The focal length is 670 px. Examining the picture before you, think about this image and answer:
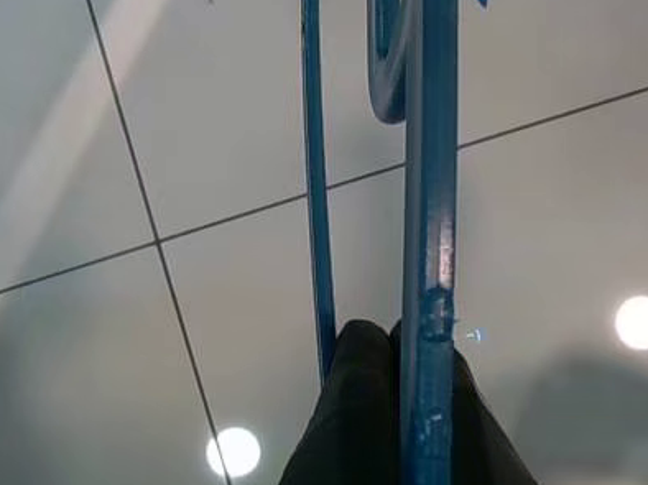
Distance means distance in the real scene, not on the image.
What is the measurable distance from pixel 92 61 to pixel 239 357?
1.028 feet

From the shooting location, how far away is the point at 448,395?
2.36 inches

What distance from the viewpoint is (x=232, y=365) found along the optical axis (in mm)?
621

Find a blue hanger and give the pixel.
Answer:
[425, 196]

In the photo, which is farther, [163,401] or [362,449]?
[163,401]

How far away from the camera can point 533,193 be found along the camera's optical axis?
59.5 cm

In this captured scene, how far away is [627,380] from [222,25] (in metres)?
0.495

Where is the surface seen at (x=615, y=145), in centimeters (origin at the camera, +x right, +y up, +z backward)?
(26.3, 8.7, -59.2)

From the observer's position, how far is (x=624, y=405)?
58.7cm

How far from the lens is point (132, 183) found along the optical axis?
2.083 ft

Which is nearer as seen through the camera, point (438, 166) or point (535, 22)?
point (438, 166)

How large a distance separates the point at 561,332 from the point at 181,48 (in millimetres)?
439

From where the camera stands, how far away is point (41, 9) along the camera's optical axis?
0.645 metres

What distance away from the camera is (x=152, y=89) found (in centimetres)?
63.6

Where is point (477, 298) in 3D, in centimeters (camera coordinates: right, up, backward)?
(13.9, -5.1, -59.4)

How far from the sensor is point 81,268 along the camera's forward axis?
25.08 inches

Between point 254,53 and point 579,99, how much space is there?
301 millimetres
